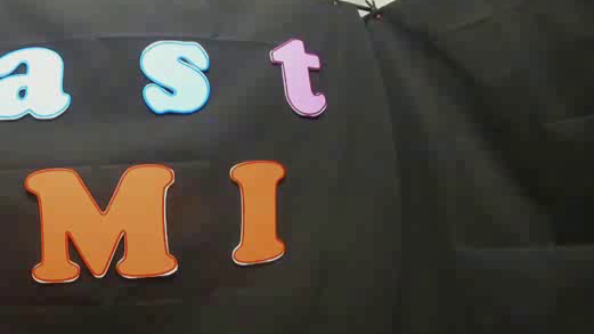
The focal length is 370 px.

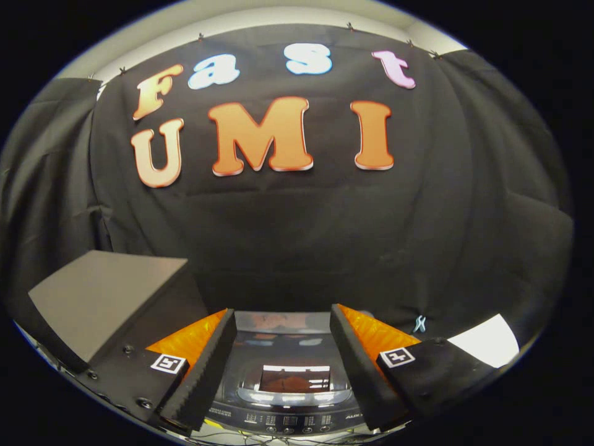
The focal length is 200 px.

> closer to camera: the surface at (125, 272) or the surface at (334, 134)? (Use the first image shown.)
the surface at (125, 272)
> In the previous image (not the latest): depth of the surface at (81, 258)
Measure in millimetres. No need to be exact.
726 mm
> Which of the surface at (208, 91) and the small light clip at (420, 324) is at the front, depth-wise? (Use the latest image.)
the surface at (208, 91)
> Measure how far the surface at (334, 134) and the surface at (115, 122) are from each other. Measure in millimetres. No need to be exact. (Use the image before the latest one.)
659 mm
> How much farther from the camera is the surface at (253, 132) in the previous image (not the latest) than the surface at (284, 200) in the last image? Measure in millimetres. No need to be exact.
292 mm
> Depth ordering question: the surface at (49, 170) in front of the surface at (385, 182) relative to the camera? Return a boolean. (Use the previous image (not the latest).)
true
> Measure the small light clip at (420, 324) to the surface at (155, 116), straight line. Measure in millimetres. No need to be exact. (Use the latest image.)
2067 mm
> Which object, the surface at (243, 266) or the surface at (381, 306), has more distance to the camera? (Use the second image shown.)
the surface at (381, 306)
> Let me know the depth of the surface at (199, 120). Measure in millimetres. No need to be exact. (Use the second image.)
596 mm
